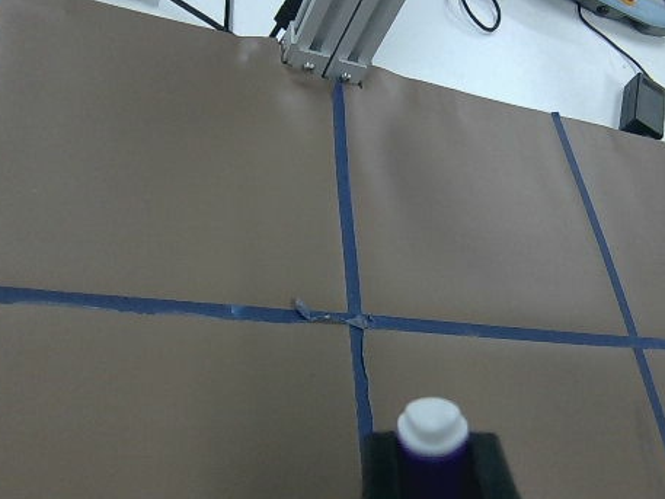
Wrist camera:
### From the camera's point of view, is the spot at [189, 431] or the spot at [491, 328] farther away?
spot at [491, 328]

### depth from camera for the spot at [542, 421]
[cm]
45.2

### Which one is closer to the lens, the spot at [656, 31] or the spot at [140, 184], in this image?
spot at [140, 184]

### What depth would a depth sensor at the camera report for the spot at [504, 154] (cm)?
58.4

### distance from camera to the spot at [188, 207] (cm)?
43.6

